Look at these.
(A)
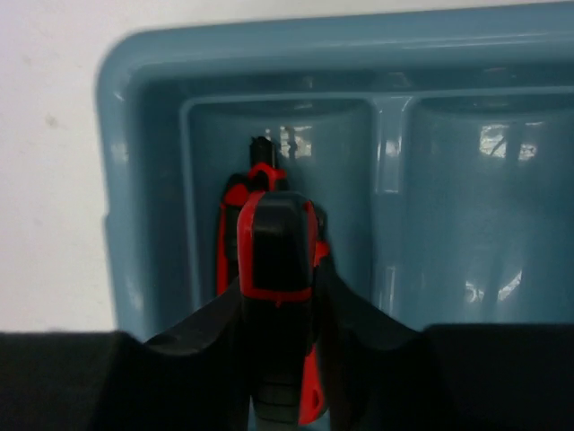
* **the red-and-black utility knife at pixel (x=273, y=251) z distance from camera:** 0.09 meters
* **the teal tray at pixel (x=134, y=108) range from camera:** 0.15 meters
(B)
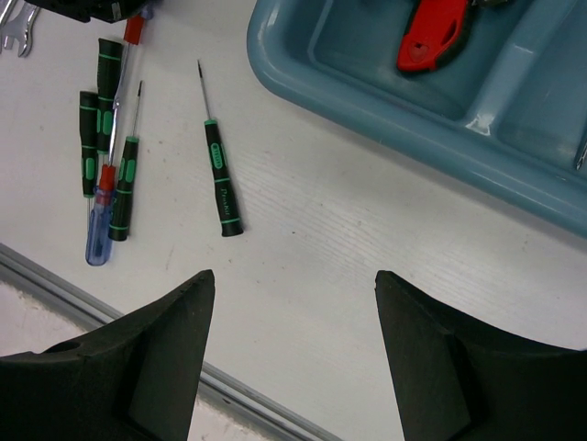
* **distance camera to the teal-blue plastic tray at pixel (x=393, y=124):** 0.18 meters
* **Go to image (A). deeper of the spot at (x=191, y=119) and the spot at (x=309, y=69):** the spot at (x=191, y=119)
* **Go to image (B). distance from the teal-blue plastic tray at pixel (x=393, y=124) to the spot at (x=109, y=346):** 0.16 meters
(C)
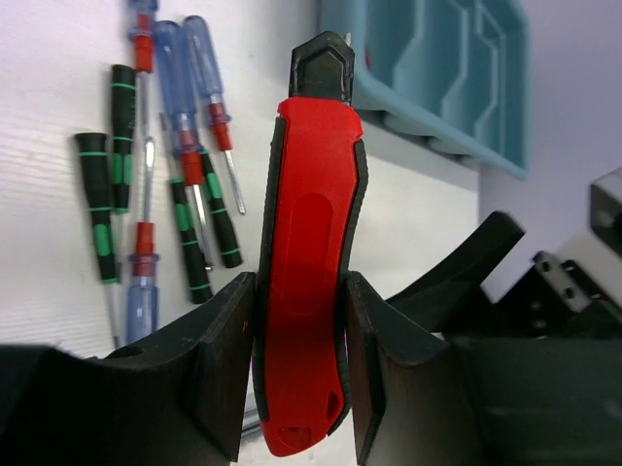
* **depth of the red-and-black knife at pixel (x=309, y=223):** 0.12 meters
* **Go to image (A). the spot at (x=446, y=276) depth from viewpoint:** 0.22 meters
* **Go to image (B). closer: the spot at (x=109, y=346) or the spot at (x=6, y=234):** the spot at (x=109, y=346)
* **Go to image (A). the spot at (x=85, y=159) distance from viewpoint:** 0.26 meters
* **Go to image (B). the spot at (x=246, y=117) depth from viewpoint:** 0.29 meters
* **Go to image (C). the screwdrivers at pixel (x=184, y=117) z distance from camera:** 0.28 meters
